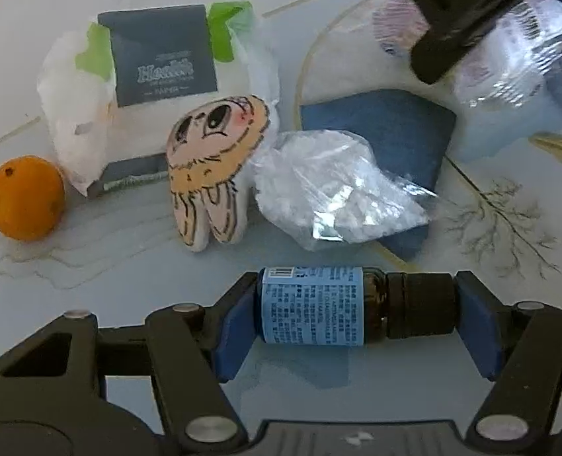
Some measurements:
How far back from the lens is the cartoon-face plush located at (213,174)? 6.7 inches.
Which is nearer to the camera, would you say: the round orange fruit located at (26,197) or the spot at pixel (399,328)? The spot at pixel (399,328).
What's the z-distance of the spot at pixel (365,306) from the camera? 5.4 inches.
